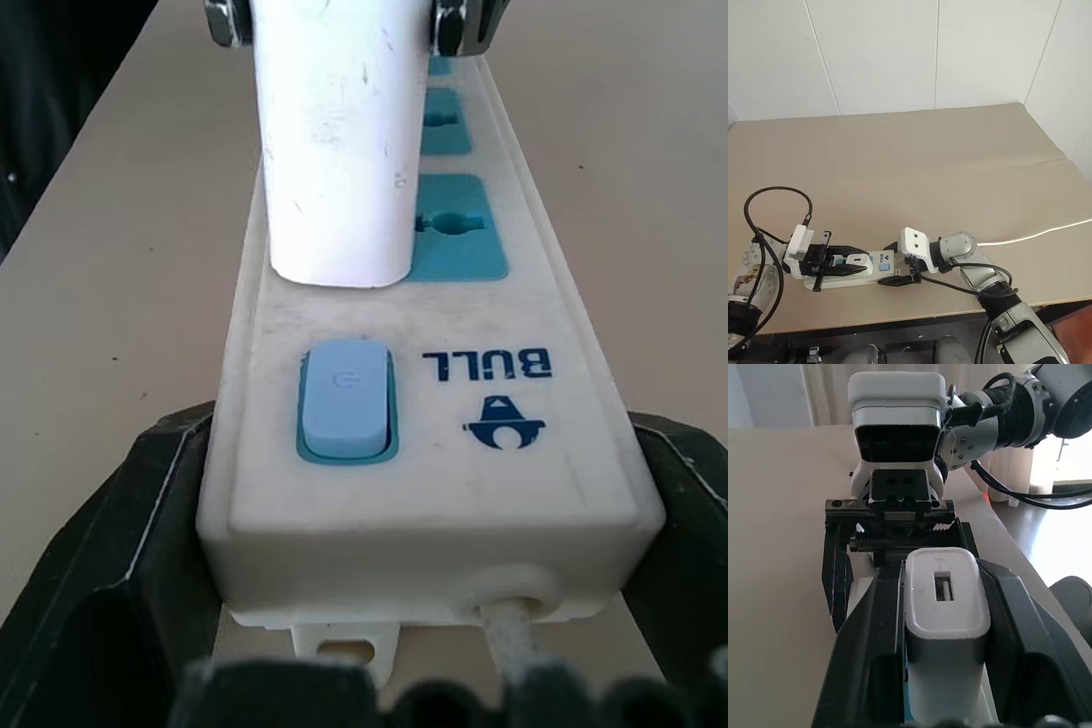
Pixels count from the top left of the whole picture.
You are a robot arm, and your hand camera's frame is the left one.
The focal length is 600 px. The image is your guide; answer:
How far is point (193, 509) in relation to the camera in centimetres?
7.2

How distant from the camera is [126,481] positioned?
0.228 feet

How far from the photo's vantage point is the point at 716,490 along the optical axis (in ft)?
0.221

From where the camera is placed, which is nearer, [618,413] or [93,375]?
[618,413]

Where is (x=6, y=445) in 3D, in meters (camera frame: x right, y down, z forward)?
(-0.076, 0.017, 0.126)

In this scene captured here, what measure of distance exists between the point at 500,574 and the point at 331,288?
4.9 centimetres

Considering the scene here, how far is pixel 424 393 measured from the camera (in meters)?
0.083

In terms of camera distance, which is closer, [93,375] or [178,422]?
[178,422]

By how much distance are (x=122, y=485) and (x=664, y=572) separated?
6.6cm

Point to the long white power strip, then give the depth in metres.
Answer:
(415, 456), 0.076 metres

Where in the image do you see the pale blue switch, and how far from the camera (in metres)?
(344, 398), 0.078 metres

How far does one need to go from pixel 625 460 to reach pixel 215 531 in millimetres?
51

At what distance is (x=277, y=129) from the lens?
0.082 metres

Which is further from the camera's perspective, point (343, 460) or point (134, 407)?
point (134, 407)

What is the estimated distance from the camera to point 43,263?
0.167m

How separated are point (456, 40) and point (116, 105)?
199 mm

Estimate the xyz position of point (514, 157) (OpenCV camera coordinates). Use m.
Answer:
(0.031, -0.043, 0.124)

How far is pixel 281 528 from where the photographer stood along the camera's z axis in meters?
0.070

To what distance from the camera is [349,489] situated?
0.073 metres
